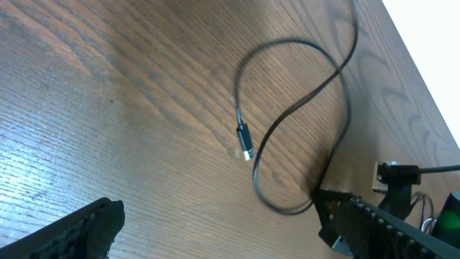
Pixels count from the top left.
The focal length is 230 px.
Fingertips to the small plug seen at column 243, row 133, what's the distance? -> 19.6 cm
